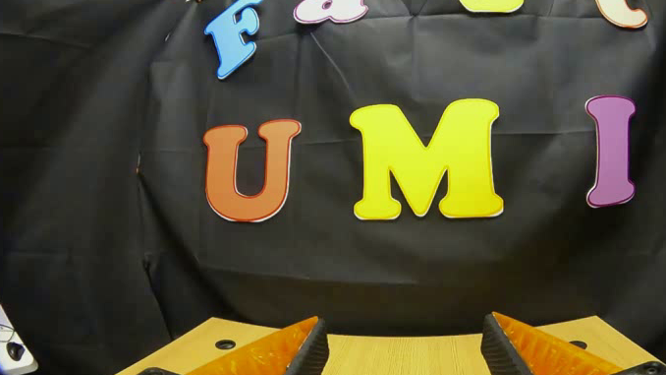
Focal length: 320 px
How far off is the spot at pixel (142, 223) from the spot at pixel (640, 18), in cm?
158.7 centimetres
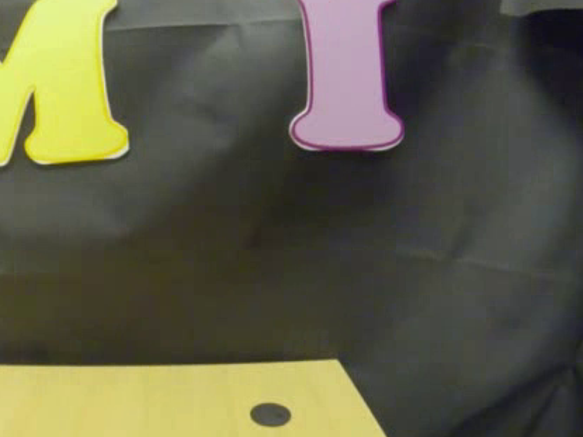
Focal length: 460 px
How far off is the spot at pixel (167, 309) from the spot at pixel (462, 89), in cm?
58.6 centimetres
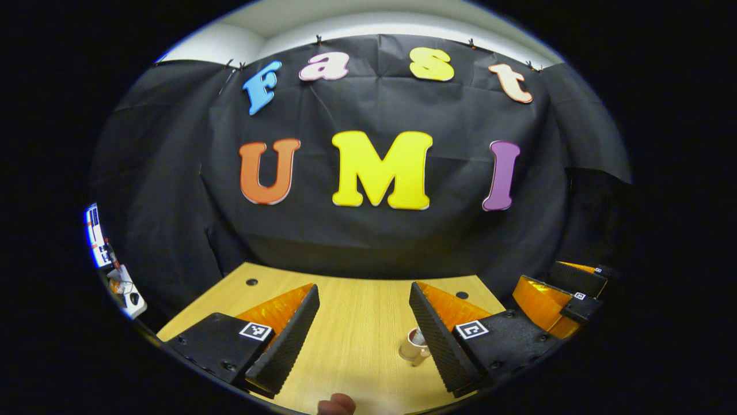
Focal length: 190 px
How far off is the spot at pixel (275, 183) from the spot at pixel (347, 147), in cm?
21.3 centimetres
